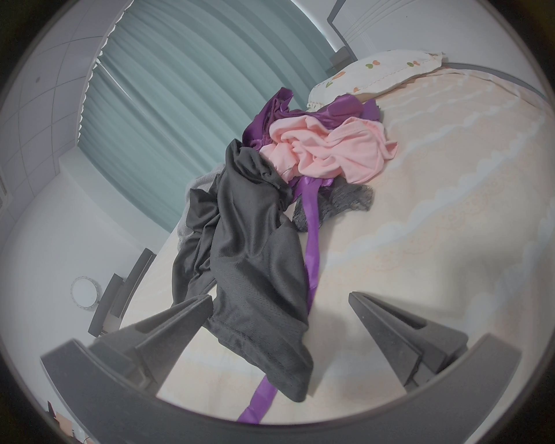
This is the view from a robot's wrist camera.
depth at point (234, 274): 12.6 cm
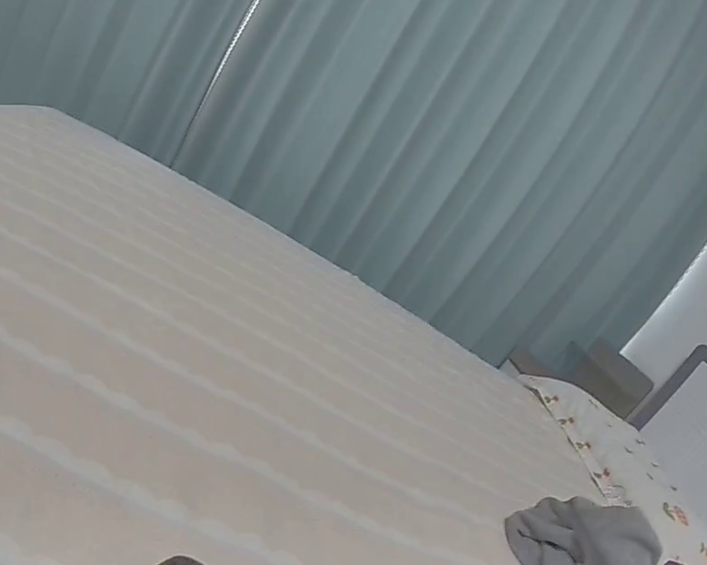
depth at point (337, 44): 133.9 cm
